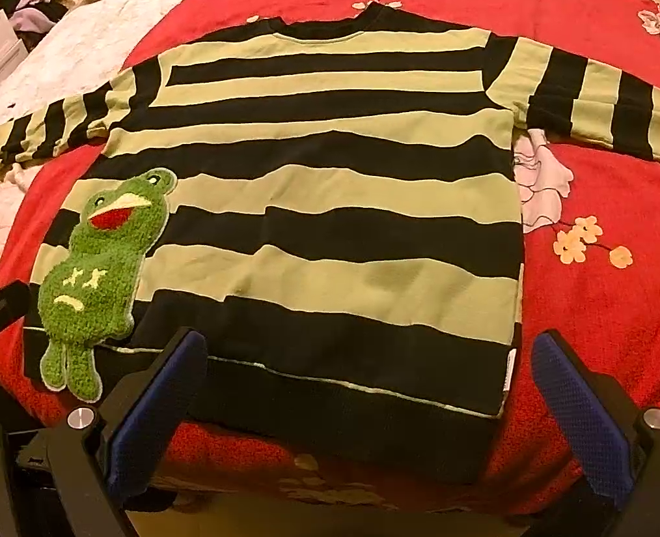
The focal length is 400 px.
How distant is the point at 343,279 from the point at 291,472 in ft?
0.451

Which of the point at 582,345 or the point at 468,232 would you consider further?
the point at 468,232

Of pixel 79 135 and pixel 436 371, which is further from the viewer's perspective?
pixel 79 135

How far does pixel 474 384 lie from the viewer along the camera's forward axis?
208 millimetres

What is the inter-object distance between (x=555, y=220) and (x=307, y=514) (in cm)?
64.0

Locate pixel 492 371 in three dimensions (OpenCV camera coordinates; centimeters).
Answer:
(9.1, 6.1, 21.0)

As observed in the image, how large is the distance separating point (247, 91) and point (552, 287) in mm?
361

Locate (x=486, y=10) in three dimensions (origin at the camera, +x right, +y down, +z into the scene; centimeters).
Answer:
(20.6, -34.4, 42.5)

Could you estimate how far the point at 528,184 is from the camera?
0.892ft

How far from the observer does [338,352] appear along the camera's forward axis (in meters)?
0.233

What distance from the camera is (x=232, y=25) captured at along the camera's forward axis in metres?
0.495

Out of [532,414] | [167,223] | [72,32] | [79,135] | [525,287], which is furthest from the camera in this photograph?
[72,32]

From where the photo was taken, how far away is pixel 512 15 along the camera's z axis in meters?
0.412

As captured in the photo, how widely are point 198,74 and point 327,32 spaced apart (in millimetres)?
171

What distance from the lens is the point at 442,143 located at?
12.13 inches

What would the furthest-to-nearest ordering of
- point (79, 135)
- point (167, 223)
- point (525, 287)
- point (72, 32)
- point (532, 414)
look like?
point (72, 32)
point (79, 135)
point (167, 223)
point (525, 287)
point (532, 414)

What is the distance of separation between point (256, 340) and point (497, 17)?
48.3cm

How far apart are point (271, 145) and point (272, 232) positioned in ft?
0.337

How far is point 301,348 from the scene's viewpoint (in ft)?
0.777

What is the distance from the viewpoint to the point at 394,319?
236 mm

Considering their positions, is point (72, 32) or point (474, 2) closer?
point (474, 2)

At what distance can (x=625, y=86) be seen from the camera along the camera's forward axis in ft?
1.014

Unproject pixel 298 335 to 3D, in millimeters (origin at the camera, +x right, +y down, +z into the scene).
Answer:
(-19, 41, 241)
